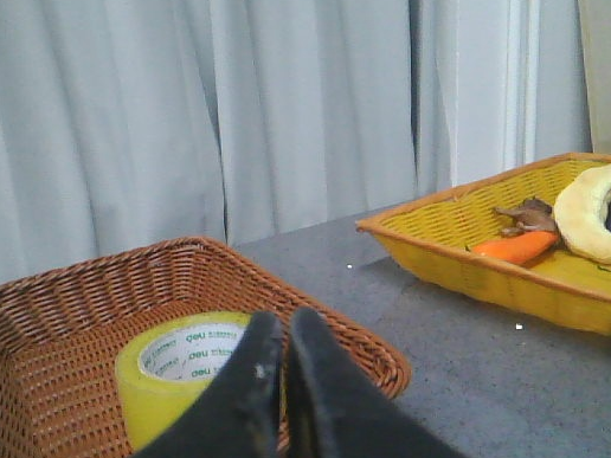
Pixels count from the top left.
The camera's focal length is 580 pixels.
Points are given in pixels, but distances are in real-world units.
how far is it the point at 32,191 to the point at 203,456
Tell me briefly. Roughly 64.7 centimeters in a straight line.
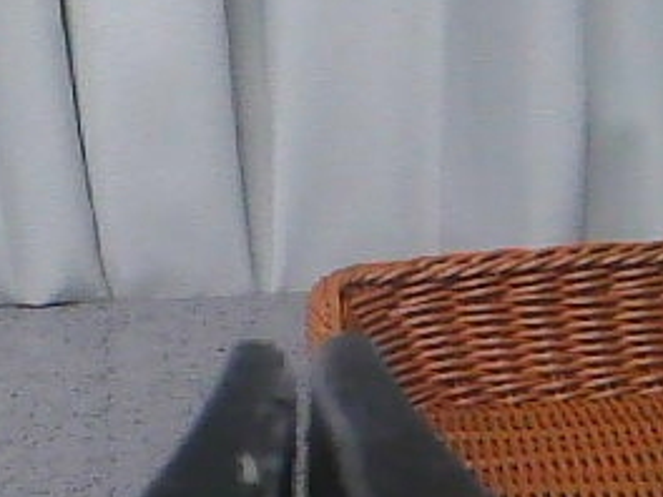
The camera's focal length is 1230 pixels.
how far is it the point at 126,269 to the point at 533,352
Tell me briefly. Roughly 25.0 centimeters in a straight line.
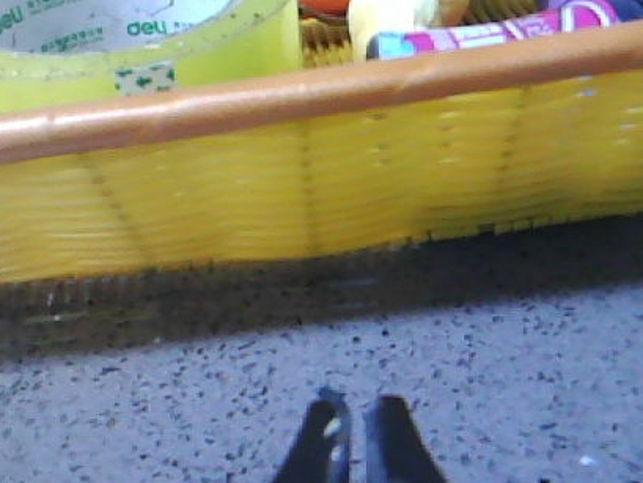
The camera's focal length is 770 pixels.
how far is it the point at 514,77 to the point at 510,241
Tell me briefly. Roughly 7.3 centimeters in a straight line.
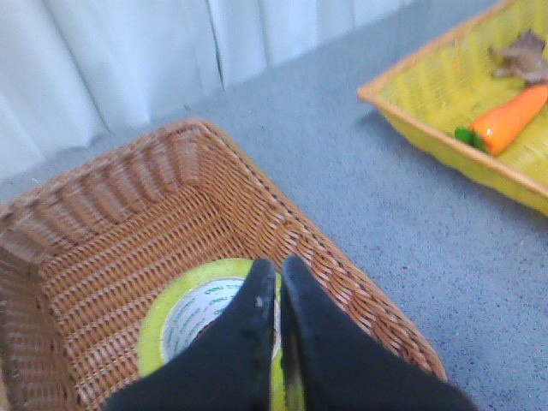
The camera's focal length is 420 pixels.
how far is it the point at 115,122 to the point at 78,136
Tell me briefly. Roughly 4.9 centimeters in a straight line.
